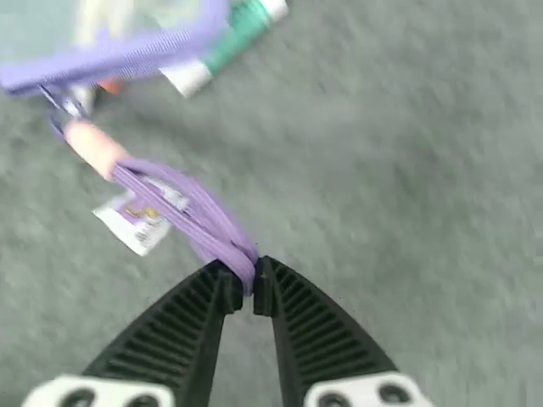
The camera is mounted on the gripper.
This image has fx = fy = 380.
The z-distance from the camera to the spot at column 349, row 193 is 26.5 centimeters.
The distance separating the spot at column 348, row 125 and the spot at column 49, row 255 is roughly 20.6 centimeters.
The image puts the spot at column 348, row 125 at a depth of 26.0 centimeters.
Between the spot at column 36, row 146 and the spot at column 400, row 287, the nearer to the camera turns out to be the spot at column 36, row 146.
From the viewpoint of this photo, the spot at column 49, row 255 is 23.2 centimeters away.
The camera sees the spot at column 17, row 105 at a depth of 22.1 centimeters.
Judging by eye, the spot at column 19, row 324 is 23.3 centimeters from the camera.
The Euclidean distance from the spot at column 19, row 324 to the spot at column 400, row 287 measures 25.0 centimeters.
